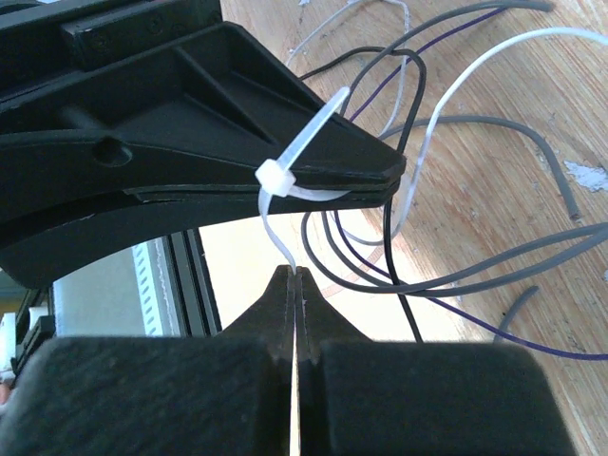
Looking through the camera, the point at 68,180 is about 9.8 cm away.
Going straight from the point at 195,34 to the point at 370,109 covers 10.8 cm.
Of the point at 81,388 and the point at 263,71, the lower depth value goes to the point at 81,388.
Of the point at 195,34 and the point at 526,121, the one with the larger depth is the point at 526,121.
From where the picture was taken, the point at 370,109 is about 20.2 cm away.
